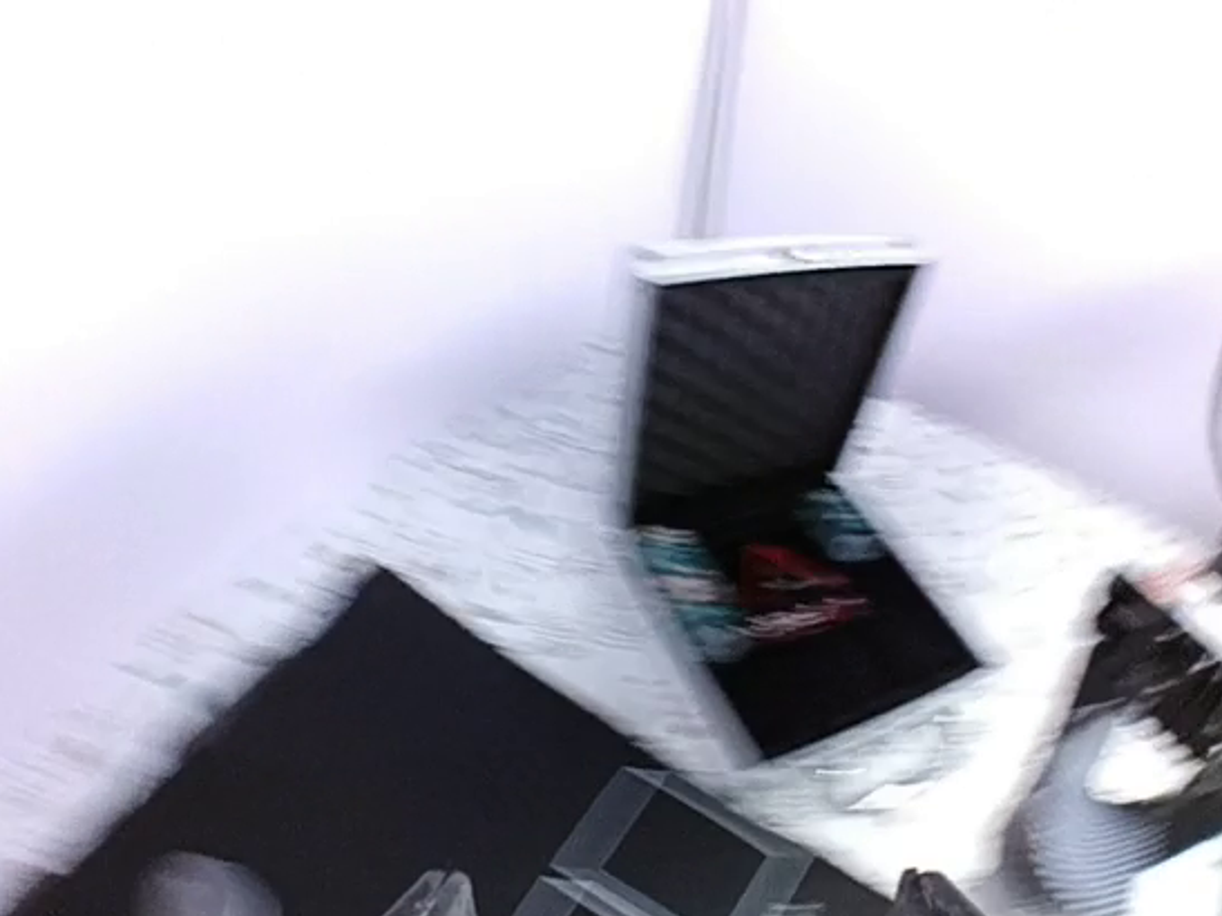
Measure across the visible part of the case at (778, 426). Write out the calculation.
Actual size ≈ 29.3 cm
Endpoints: (755, 241), (819, 739)
Size in pixels = √((819 - 755)² + (739 - 241)²) = 502 px
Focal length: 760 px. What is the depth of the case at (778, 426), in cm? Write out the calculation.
Distance from the camera = focal length · actual size / size in pixels = 760 · 29.3 / 502 = 44.4 cm
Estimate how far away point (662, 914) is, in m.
0.360
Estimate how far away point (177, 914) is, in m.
0.307
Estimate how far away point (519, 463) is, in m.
0.620
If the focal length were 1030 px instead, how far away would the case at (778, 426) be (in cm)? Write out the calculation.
Distance from the camera = focal length · actual size / size in pixels = 1030 · 29.3 / 502 = 60.1 cm
